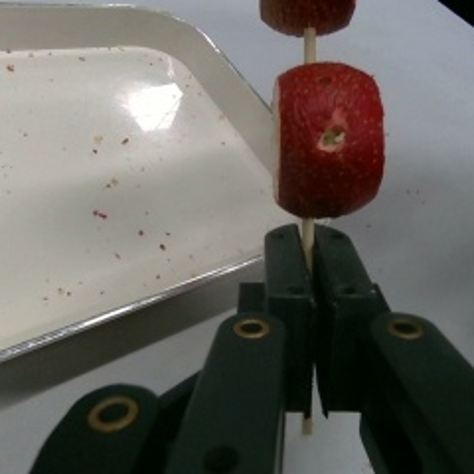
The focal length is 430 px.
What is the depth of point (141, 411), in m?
0.056
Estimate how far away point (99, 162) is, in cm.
15.9
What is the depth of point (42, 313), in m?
0.120
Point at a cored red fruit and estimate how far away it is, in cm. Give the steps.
Position in the image: (326, 95)
Endpoints: (327, 63), (330, 215)
Apparent size = sqrt((330 - 327)**2 + (215 - 63)**2) = 152 px
True size ~ 2.8 cm
Distance = focal length * true size / apparent size = 430 * 2.8 / 152 = 7.9 cm
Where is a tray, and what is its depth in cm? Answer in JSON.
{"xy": [56, 133], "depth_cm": 16.2}
